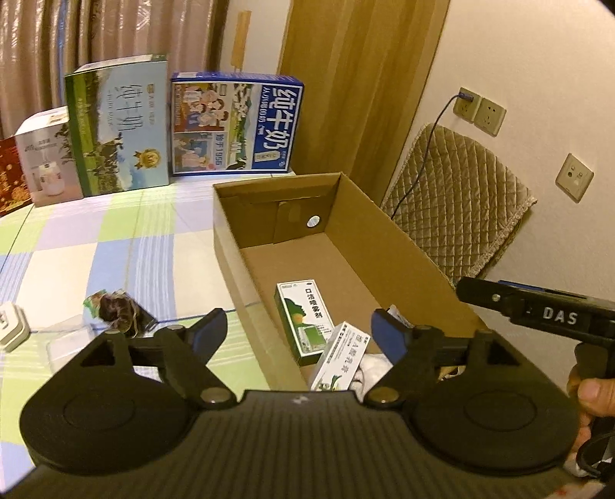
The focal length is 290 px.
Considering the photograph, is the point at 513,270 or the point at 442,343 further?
the point at 513,270

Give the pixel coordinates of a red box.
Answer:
(11, 176)

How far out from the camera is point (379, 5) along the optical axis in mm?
547

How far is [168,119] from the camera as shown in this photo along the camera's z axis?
19.36 inches

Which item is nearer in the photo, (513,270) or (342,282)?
(342,282)

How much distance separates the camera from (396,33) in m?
0.62

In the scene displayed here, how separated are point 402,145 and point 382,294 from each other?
2.321 feet

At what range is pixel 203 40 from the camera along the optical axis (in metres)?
1.07

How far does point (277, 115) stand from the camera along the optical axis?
23.11 inches

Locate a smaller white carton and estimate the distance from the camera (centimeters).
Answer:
[338,357], 30.3 centimeters

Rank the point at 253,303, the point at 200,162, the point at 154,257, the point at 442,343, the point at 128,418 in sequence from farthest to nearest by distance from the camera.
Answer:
the point at 200,162 > the point at 154,257 > the point at 253,303 > the point at 442,343 > the point at 128,418

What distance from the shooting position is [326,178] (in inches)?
17.91

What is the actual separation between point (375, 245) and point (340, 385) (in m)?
0.22

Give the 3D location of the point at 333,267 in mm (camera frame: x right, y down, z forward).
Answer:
(56, 41, 485)

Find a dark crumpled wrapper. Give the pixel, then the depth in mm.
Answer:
(115,312), 306 mm

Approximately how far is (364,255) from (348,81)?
523mm

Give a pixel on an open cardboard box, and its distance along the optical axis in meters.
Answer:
[384,246], 0.407 meters

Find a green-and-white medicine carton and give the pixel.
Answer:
(305, 321)

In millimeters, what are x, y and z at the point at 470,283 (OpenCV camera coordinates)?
(133, 31, 195)

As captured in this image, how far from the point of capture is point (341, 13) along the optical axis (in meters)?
0.54

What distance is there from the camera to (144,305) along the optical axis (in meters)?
0.36

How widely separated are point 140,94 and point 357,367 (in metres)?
0.56

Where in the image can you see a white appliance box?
(48, 157)
